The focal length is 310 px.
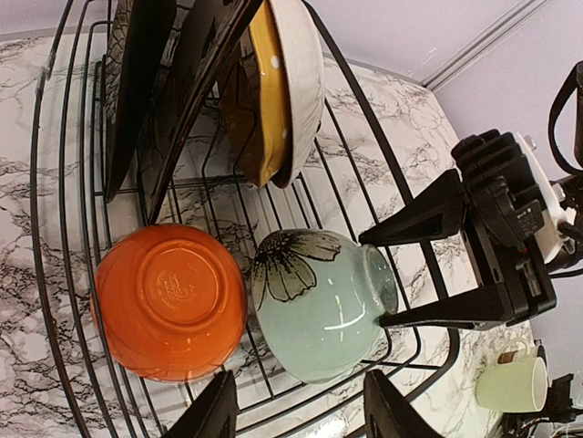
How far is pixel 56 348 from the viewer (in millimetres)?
164

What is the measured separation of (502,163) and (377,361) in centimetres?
26.8

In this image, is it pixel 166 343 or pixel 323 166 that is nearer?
pixel 166 343

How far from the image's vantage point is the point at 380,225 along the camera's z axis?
19.5 cm

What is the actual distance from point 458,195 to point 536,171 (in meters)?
0.075

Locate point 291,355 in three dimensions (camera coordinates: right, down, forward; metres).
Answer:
(-0.003, 0.077, 0.172)

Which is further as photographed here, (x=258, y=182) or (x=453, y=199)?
(x=258, y=182)

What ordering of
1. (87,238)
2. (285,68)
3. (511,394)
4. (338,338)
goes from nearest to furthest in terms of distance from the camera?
1. (285,68)
2. (338,338)
3. (87,238)
4. (511,394)

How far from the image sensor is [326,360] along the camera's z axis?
0.564 feet

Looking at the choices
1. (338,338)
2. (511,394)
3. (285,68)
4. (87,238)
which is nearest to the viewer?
(285,68)

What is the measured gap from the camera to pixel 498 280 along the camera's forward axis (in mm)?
146

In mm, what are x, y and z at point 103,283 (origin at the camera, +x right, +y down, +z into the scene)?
(-117, 35, 159)

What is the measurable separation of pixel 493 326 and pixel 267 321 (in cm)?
13.4

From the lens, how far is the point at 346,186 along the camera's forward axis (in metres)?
0.379

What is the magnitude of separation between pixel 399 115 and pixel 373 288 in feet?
1.486

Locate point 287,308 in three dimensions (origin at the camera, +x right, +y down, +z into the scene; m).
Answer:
(-0.006, 0.048, 0.173)

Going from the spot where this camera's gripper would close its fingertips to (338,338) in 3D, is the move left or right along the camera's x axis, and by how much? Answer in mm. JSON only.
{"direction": "right", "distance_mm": 23}

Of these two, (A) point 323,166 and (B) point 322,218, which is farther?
(A) point 323,166

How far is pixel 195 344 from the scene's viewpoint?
0.164 m

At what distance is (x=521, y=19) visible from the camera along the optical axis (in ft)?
1.555

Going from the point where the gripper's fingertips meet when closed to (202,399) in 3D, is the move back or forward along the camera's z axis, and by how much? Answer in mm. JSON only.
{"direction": "back", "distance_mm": 20}

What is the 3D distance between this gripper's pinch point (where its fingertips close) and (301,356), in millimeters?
82

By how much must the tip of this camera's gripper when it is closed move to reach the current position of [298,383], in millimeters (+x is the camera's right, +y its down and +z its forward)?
(0, 90, 161)

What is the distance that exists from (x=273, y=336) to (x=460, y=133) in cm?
74.0

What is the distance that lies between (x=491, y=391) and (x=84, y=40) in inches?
28.27

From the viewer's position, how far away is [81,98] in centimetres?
23.8

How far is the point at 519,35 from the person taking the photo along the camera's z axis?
0.500 meters
